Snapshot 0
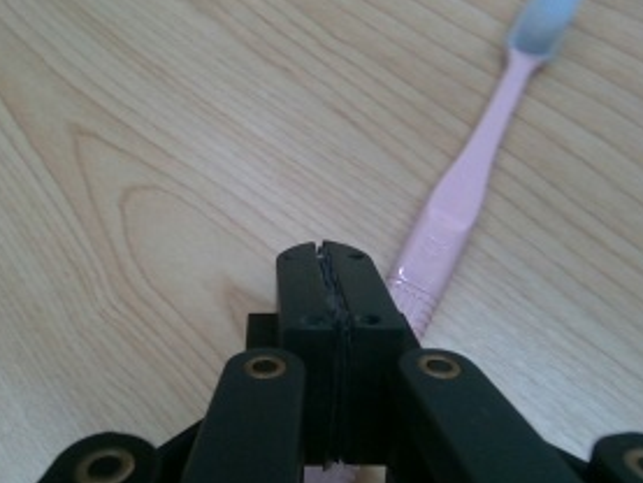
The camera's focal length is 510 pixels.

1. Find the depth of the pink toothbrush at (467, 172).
13 centimeters
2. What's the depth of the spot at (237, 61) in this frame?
15 centimeters
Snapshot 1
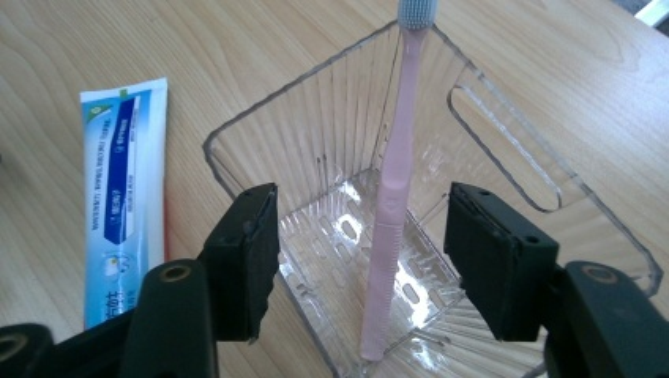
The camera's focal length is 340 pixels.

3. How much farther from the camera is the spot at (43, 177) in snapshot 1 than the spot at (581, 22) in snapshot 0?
7 centimeters
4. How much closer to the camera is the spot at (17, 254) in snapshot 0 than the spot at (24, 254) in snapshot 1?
8 centimeters
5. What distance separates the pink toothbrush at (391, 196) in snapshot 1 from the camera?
14 centimeters
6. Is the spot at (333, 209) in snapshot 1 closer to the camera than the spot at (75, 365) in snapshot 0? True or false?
false
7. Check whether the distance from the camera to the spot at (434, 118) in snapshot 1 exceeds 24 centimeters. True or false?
false
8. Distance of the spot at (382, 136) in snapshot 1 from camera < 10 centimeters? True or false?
false
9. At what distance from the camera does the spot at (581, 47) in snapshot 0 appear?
15 centimeters
